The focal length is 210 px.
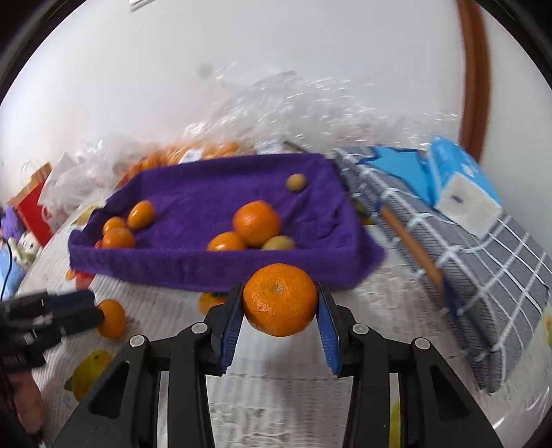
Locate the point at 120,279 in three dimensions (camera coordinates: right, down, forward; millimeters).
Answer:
(-169, 47, 176)

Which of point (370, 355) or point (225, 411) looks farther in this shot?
point (225, 411)

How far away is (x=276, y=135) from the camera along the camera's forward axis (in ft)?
1.171

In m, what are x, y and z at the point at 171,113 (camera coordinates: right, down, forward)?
(-0.262, -0.294, 0.405)

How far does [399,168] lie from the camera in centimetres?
24.6

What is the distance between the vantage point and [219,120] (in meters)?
0.394

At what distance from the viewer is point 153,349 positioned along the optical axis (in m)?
0.065

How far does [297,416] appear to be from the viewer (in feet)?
0.308

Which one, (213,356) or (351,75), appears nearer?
(213,356)

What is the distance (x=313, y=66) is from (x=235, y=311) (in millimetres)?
460

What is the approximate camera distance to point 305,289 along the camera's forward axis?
10.3 cm

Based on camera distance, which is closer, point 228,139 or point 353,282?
point 353,282

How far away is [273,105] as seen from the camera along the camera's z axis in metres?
0.367

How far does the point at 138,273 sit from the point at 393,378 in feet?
0.746

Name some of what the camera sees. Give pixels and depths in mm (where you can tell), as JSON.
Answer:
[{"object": "red bag", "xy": [31, 203]}, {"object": "mandarin", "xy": [279, 303], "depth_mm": 97}, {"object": "blue tissue pack", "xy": [459, 186], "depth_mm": 162}, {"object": "purple towel", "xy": [193, 265], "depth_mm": 157}]

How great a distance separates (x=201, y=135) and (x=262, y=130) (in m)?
0.140

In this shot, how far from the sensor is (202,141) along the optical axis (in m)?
0.396

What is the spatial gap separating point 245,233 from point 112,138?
37.4 cm
